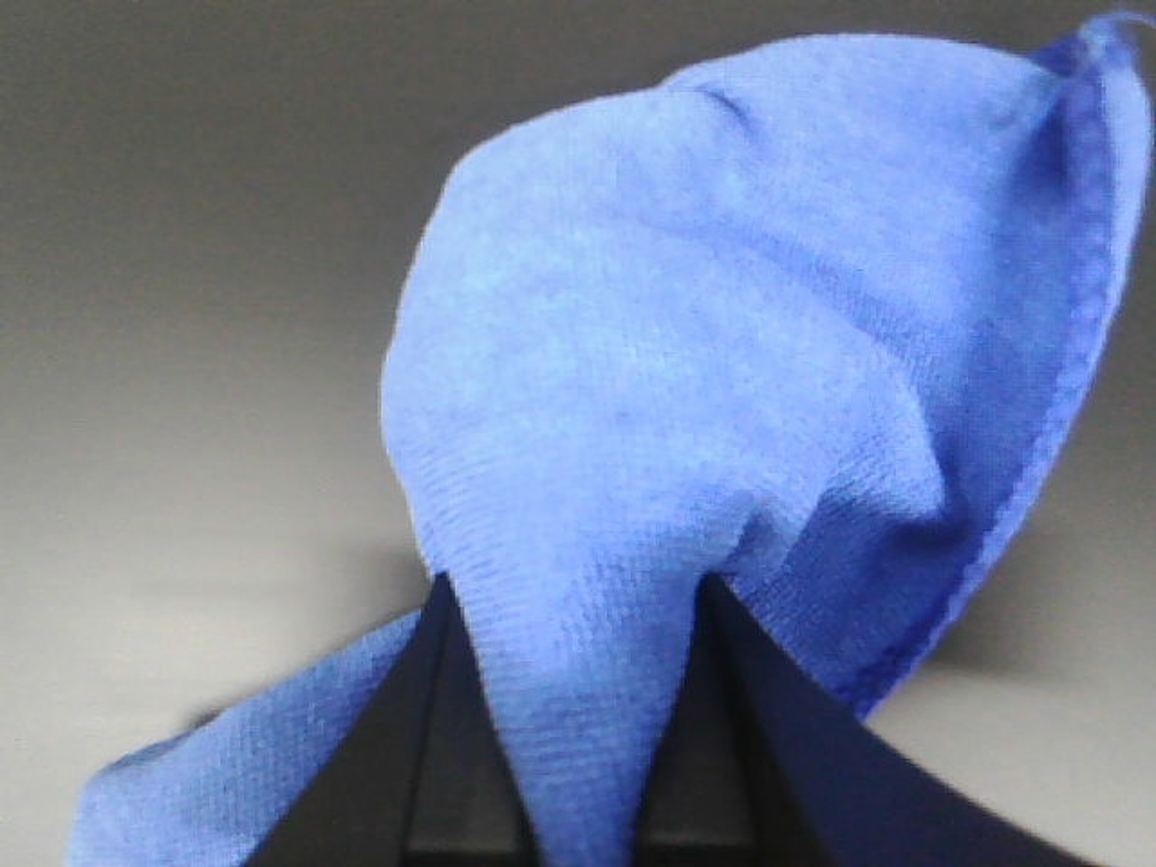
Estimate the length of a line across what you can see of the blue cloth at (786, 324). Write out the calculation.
Physical span: about 10.9 cm
Edges: (700, 65), (904, 677)
Apparent span = sqrt((904 - 700)^2 + (677 - 65)^2) = 645 px
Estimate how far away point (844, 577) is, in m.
0.145
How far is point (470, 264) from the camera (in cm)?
12.0
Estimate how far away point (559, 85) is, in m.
0.158
